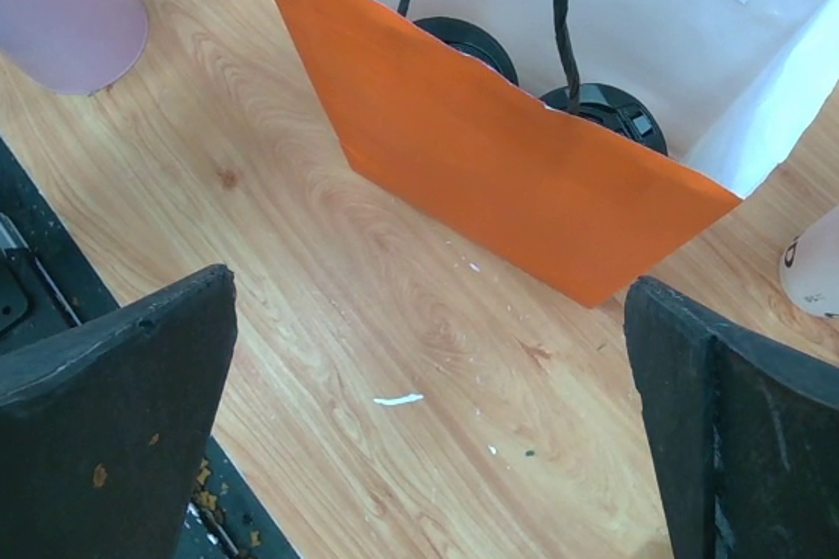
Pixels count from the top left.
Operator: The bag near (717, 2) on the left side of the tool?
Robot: no
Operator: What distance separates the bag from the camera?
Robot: 299 mm
